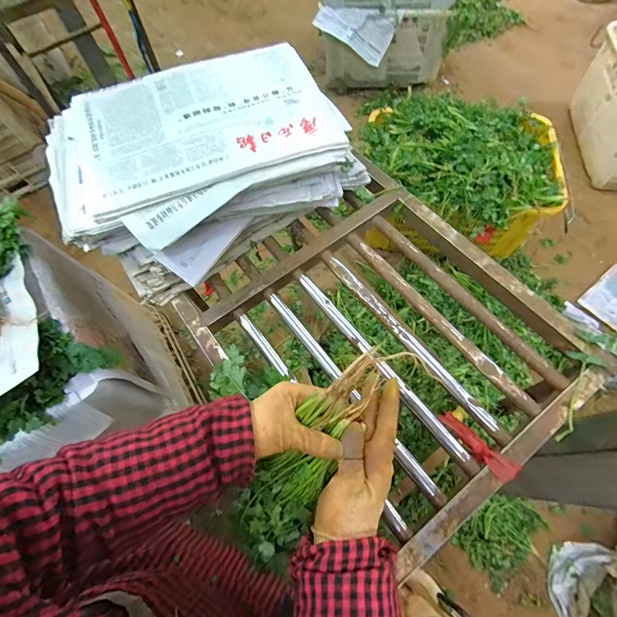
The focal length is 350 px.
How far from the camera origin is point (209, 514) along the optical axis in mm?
640

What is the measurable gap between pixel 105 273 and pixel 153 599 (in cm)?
154.1

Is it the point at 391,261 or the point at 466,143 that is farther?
the point at 391,261

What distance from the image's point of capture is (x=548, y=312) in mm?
512

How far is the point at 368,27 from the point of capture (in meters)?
1.770

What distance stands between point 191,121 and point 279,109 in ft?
0.477

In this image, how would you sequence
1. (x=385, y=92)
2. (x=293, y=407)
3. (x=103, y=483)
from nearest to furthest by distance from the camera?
(x=103, y=483)
(x=293, y=407)
(x=385, y=92)

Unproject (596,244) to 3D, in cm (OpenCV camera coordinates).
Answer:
(132.4, -29.3, 159.9)

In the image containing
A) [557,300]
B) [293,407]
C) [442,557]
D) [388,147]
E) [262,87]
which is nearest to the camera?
[293,407]

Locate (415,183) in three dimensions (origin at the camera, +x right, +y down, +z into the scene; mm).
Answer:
(379, -445, 1234)

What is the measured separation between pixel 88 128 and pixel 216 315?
0.374 m

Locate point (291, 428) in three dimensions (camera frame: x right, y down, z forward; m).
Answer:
(-0.017, 0.122, 0.354)

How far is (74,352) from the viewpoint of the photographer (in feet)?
1.726

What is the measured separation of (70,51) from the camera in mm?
2022

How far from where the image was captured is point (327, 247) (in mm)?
603

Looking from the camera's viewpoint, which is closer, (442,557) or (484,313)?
(484,313)

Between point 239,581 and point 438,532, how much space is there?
0.352 m

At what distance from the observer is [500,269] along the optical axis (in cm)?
55.9

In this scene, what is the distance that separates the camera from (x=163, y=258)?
0.528 meters

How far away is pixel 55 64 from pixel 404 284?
8.581 feet

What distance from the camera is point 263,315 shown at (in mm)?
1429

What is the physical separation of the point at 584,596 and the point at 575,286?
1.119m

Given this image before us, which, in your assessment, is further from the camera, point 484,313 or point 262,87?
point 262,87
